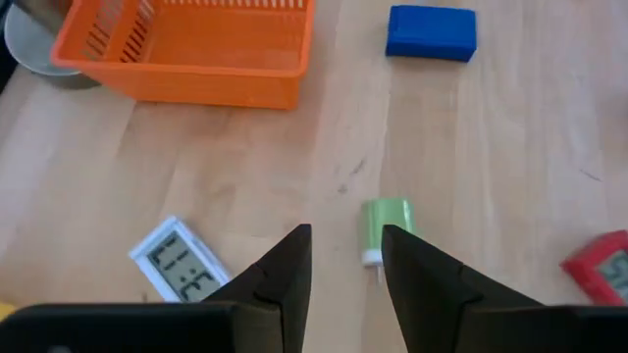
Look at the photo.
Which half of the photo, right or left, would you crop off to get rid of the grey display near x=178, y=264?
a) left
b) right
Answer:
a)
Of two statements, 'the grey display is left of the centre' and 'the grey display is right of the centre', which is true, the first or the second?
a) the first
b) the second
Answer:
a)
